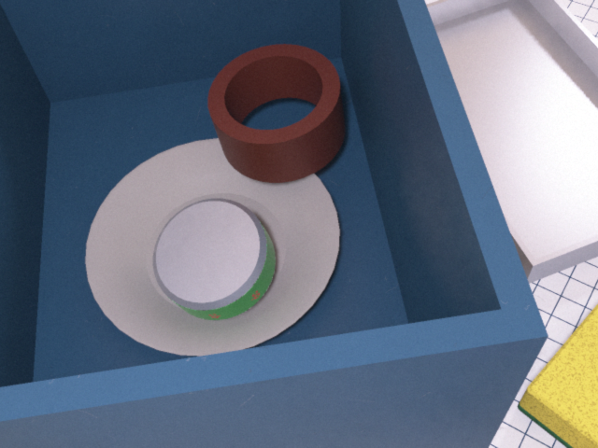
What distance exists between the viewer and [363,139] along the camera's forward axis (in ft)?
1.985

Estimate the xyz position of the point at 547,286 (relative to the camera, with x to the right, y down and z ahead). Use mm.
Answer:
(181, 45, 535)

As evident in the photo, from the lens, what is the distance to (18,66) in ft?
1.931

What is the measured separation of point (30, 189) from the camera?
1.877ft

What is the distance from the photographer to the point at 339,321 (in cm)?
52.6

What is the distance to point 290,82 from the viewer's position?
596 millimetres

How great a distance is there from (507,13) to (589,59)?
0.303 ft

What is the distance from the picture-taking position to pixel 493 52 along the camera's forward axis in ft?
2.175

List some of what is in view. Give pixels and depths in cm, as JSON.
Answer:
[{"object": "can", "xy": [214, 259], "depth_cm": 50.7}, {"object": "plate", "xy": [176, 187], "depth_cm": 59.0}]

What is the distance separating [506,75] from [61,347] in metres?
0.438

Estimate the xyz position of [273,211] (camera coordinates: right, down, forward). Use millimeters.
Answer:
(-20, -10, 577)

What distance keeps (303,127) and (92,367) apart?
231mm

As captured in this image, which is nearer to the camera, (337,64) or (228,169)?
(228,169)

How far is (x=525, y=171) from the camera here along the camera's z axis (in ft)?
1.930

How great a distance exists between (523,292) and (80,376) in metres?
0.177

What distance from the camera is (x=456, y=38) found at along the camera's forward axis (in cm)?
67.6
